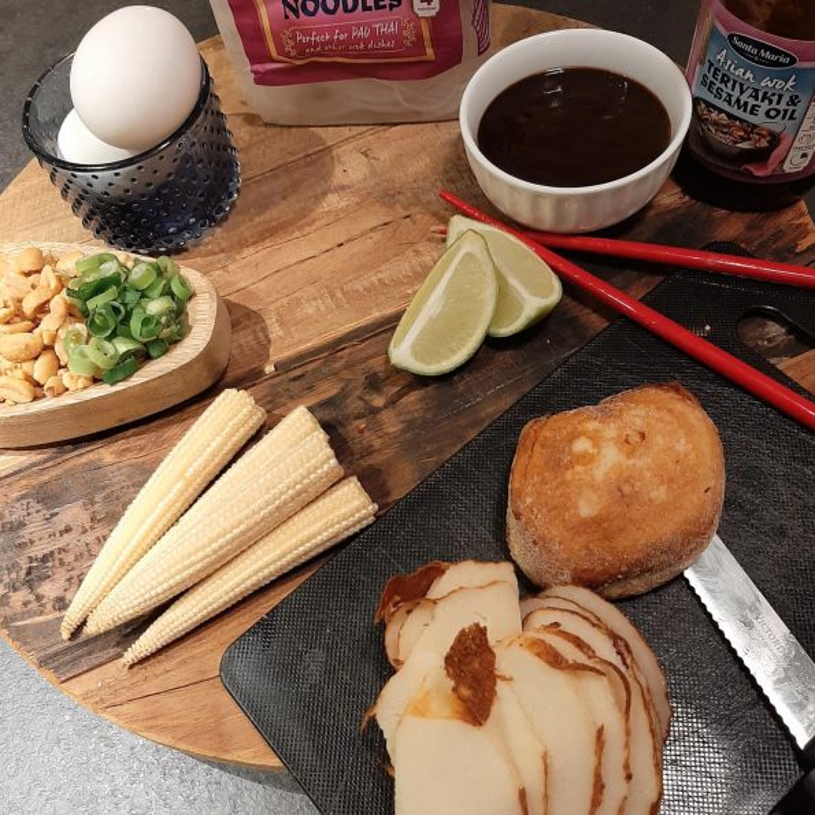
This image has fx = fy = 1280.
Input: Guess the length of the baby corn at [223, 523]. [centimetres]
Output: 9.6 centimetres.
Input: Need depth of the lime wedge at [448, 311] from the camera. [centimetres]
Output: 43.5 centimetres.
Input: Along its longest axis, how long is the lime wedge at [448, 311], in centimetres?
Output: 5.1 centimetres.
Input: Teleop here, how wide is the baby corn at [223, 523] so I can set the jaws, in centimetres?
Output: 2.0 centimetres.
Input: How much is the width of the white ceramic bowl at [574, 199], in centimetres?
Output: 7.7 centimetres.
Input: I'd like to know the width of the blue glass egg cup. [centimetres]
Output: 7.4 centimetres.
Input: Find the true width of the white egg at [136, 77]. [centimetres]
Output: 4.4 centimetres.
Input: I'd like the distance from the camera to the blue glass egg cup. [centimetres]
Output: 45.3 centimetres.
